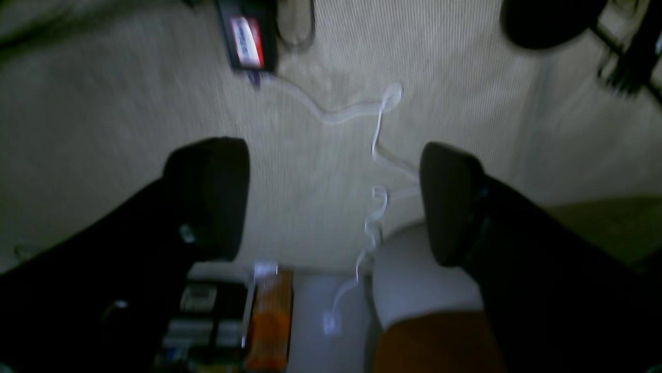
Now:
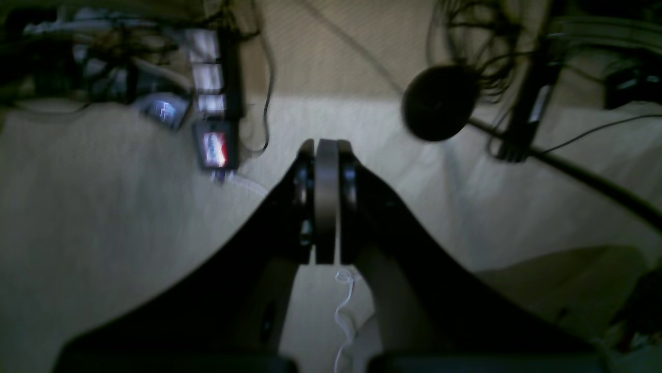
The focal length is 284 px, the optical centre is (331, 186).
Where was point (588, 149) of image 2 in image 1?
out of view
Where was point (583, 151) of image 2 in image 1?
out of view
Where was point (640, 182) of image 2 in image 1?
out of view
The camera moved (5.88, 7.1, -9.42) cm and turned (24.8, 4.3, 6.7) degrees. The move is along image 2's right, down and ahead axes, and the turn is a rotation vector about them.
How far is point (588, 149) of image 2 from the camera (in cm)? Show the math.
Match in image 1: out of view, so can't triangulate
Depth by eye ~ 69.2 cm
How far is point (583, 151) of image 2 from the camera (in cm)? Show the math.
Match in image 1: out of view, so can't triangulate
Depth by eye ~ 69.1 cm
